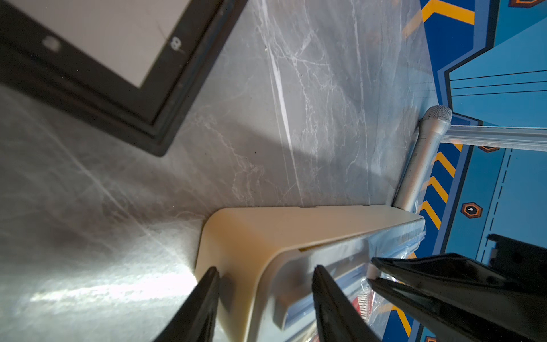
distance from camera to the spot at pixel (177,95): 2.5 inches
the spot at pixel (338,179) camera depth: 8.9 inches
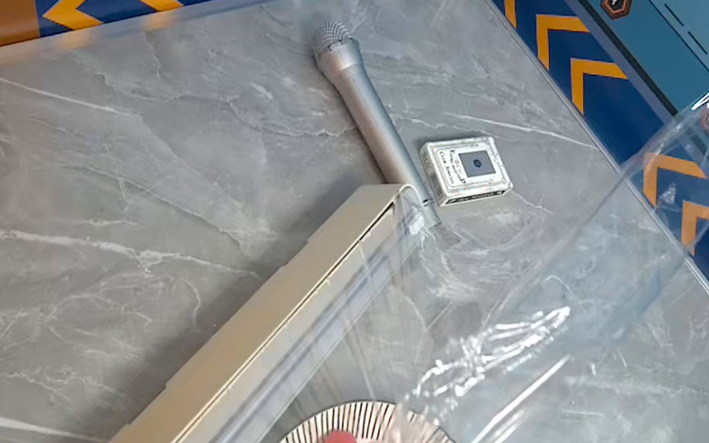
distance from camera to the spot at pixel (239,216): 20.8 inches
the spot at pixel (103,37) camera depth: 22.1 inches
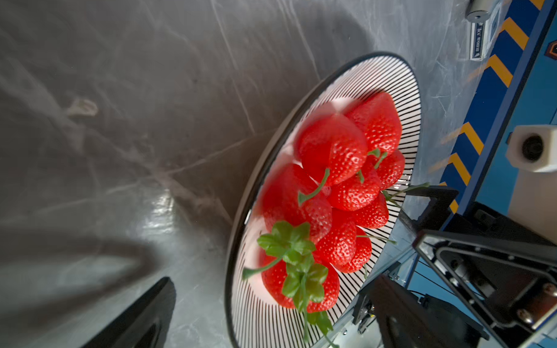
distance from camera to the spot at pixel (367,30): 5.8 inches
the spot at pixel (233,95) camera depth: 3.8 inches
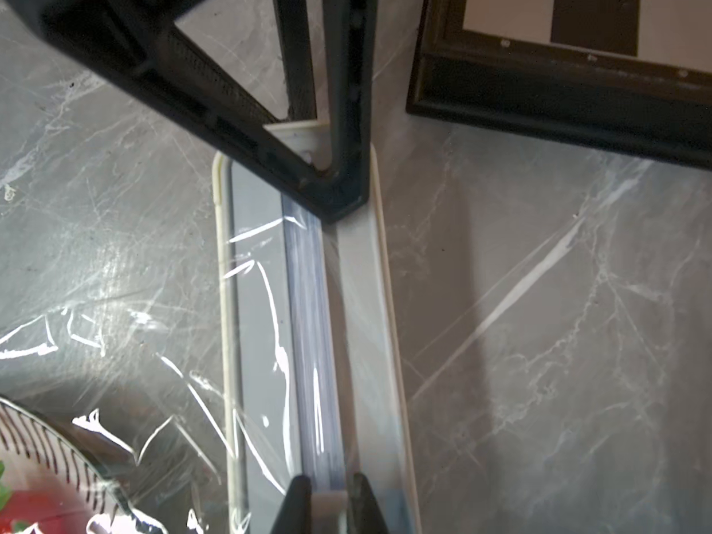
distance from camera to the spot at pixel (255,150): 3.6 inches
the spot at pixel (363,281) camera depth: 4.5 inches
